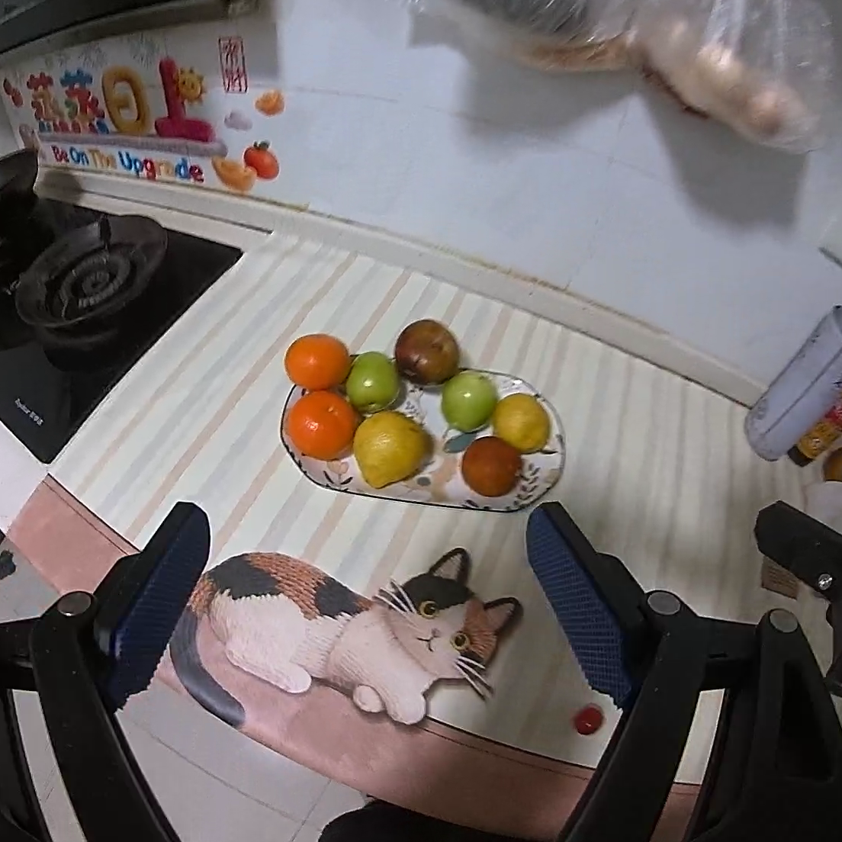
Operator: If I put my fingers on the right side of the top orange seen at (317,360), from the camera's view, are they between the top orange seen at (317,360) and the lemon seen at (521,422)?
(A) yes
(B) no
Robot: (A)
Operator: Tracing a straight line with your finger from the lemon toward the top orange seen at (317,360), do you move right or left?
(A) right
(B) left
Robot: (B)
